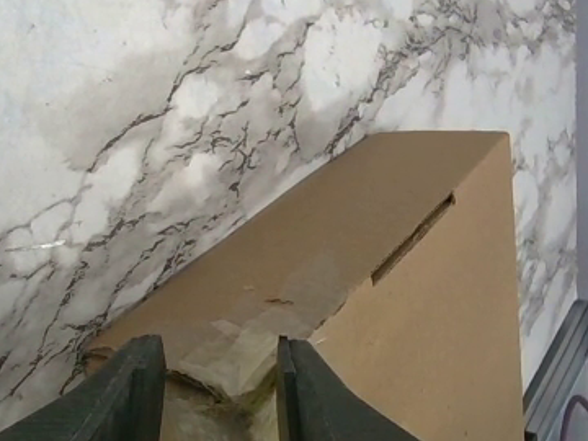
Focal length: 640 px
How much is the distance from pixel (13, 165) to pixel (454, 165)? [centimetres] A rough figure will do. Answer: 16
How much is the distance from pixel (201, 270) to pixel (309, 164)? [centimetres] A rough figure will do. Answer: 8
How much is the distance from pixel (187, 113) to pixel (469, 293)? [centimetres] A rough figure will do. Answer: 13
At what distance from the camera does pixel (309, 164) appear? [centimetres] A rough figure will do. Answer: 27
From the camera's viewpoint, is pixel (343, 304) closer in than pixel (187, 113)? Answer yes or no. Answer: yes
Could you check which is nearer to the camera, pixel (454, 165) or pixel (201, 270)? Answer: pixel (201, 270)
